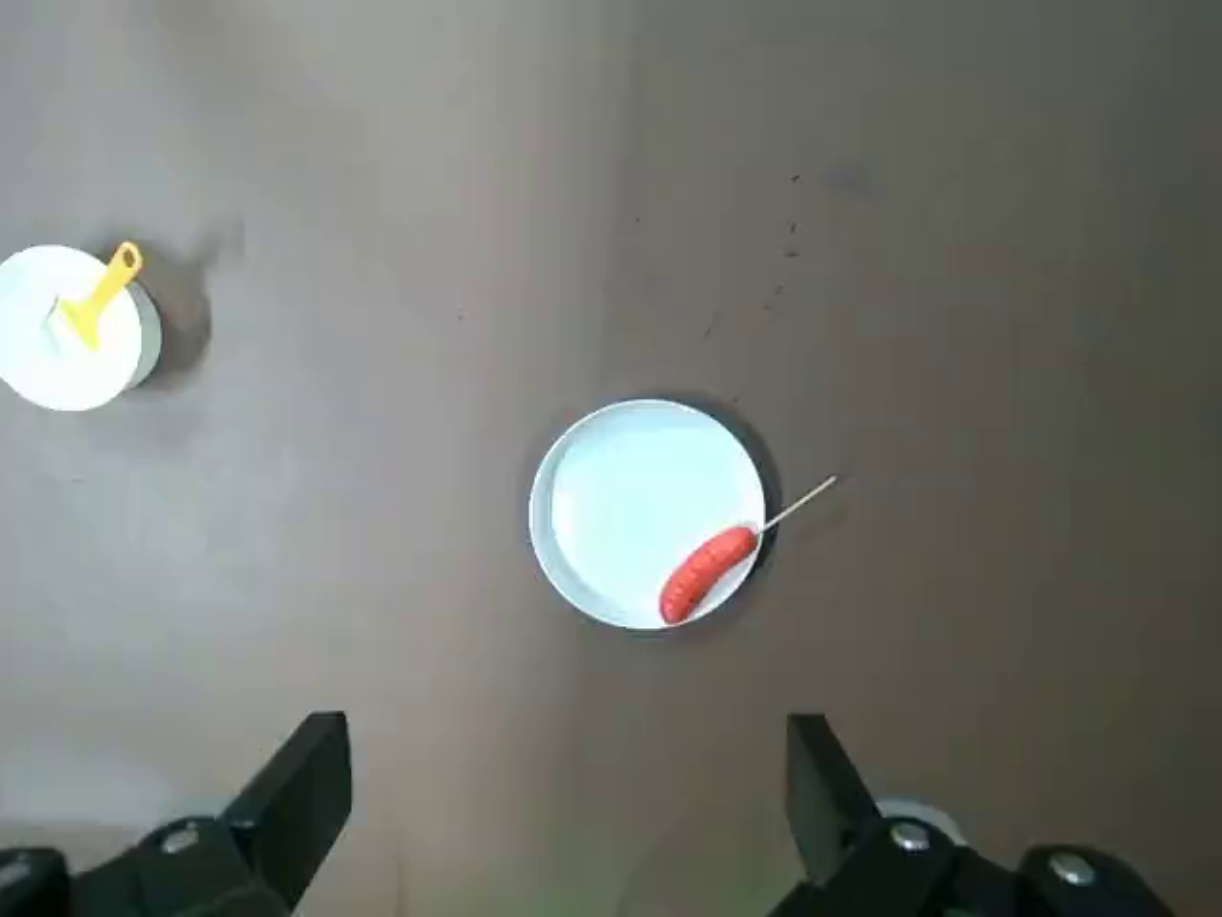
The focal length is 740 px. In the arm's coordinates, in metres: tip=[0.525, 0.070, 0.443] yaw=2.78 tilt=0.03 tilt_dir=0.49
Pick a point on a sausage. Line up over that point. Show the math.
Sausage: pixel (728, 549)
Where the gripper would land: (615, 455)
Gap right in the picture ≈ 0.086 m
Gap up in the picture ≈ -0.070 m
Picture right, in the arm's axes = (cos(yaw), sin(yaw)) = (cos(2.78), sin(2.78)) = (-0.935, 0.354)
Picture up, in the arm's axes = (-sin(yaw), cos(yaw)) = (-0.354, -0.935)
Move = gap right · picture right + gap up · picture up = 0.086 · (-0.935, 0.354) + (-0.070) · (-0.354, -0.935) = (-0.056, 0.096) m
Target = tip + move = (0.525, 0.070) + (-0.056, 0.096) = (0.469, 0.166) m
Distance to move = √((-0.056)² + 0.096²) = 0.111 m
Lined up before moving (within 0.02 m)? 0.111 ≥ 0.02, so no
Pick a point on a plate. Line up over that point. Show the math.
Plate: pixel (646, 476)
Where the gripper would land: (615, 455)
Gap right in the picture ≈ 0.025 m
Gap up in the picture ≈ -0.017 m
Picture right, in the arm's axes = (cos(yaw), sin(yaw)) = (cos(2.78), sin(2.78)) = (-0.935, 0.354)
Picture up, in the arm's axes = (-sin(yaw), cos(yaw)) = (-0.354, -0.935)
Move = gap right · picture right + gap up · picture up = 0.025 · (-0.935, 0.354) + (-0.017) · (-0.354, -0.935) = (-0.017, 0.025) m
Target = tip + move = (0.525, 0.070) + (-0.017, 0.025) = (0.508, 0.095) m
Distance to move = √((-0.017)² + 0.025²) = 0.030 m
Lined up before moving (within 0.02 m)? 0.030 ≥ 0.02, so no
